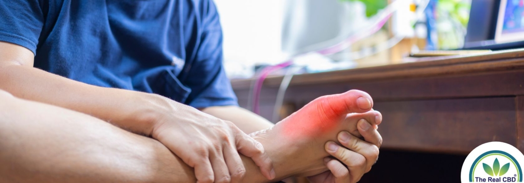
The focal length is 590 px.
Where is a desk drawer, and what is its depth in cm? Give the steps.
Location: (448, 124)
Opposite edges: (380, 126), (516, 120)
Apparent size = √((516 − 380)² + (126 − 120)²) = 136 px
Real size ≈ 34.0 cm
Distance = focal length × real size / apparent size = 590 × 34.0 / 136 = 147.5 cm
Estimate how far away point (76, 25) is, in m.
1.424
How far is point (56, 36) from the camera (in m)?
1.383
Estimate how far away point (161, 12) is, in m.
1.614
